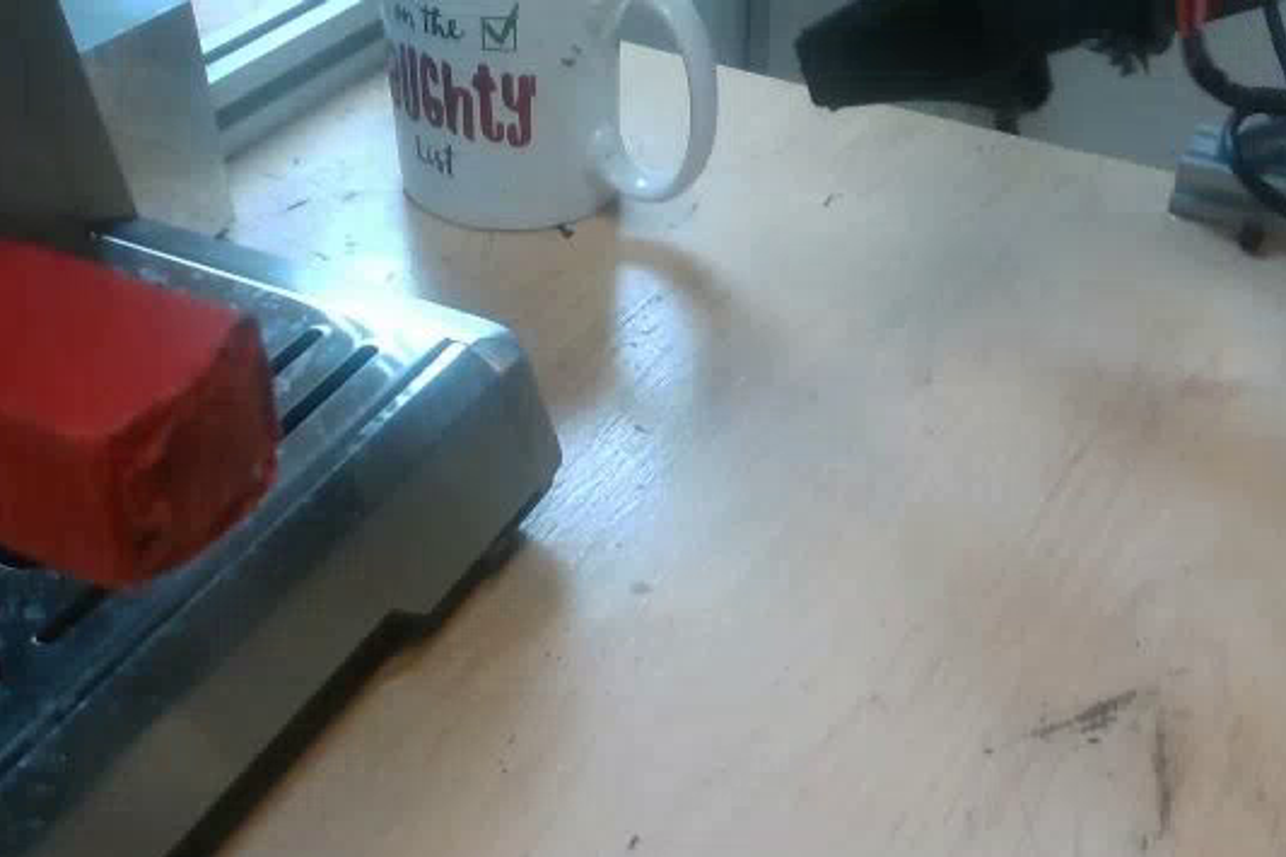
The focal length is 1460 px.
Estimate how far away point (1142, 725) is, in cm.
35.9
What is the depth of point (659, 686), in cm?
36.0
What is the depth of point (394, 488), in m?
0.33
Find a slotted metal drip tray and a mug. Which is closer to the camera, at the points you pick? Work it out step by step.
Slotted metal drip tray: at (102, 713), depth ~ 27.1 cm
Mug: at (505, 90), depth ~ 48.8 cm
Depths: 27.1 < 48.8
Answer: slotted metal drip tray
